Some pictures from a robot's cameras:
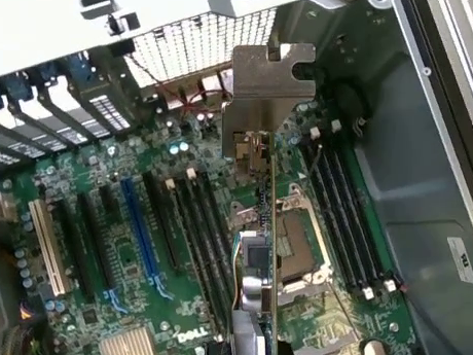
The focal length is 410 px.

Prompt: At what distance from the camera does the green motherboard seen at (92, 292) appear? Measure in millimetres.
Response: 348 millimetres

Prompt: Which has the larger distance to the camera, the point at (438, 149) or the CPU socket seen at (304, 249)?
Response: The CPU socket seen at (304, 249)

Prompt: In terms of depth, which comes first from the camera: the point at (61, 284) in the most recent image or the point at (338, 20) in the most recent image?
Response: The point at (338, 20) in the most recent image

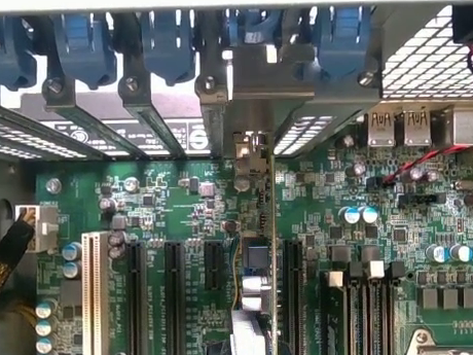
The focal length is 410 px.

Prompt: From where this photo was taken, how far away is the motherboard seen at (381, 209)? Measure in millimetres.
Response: 218 millimetres

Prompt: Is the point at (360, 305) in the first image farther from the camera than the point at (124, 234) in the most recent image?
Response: Yes

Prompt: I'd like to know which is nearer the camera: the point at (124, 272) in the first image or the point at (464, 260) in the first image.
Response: The point at (464, 260) in the first image

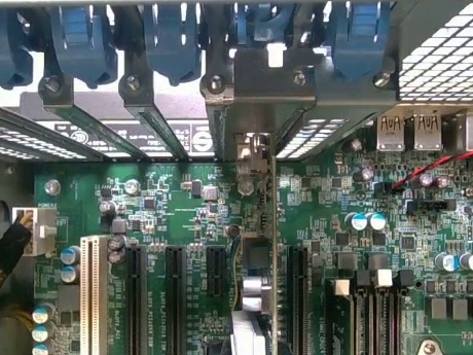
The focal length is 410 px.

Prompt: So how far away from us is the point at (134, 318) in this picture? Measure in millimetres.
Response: 201 millimetres

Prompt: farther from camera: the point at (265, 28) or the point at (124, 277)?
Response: The point at (124, 277)

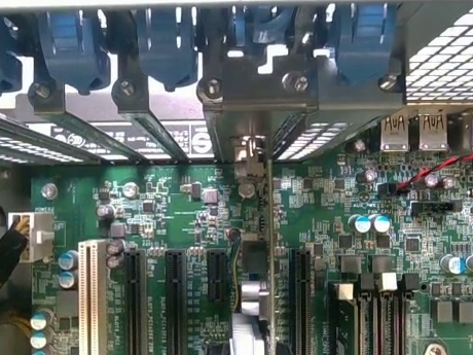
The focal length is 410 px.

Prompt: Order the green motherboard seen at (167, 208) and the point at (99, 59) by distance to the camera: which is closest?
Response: The point at (99, 59)

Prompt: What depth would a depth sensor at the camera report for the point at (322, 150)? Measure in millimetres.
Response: 168 millimetres

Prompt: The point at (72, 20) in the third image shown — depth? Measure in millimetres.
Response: 86 millimetres

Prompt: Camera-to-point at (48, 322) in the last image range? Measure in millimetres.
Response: 192 millimetres

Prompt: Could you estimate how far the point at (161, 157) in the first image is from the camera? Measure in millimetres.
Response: 373 millimetres

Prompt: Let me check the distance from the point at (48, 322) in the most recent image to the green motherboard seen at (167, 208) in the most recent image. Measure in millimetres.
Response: 82 millimetres

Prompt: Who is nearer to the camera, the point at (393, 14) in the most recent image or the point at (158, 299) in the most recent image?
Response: The point at (393, 14) in the most recent image

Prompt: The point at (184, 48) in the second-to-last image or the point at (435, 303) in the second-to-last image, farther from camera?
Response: The point at (435, 303) in the second-to-last image

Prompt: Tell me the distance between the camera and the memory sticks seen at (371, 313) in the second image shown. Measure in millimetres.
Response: 209 millimetres

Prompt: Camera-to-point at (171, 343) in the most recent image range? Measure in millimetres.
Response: 197 millimetres

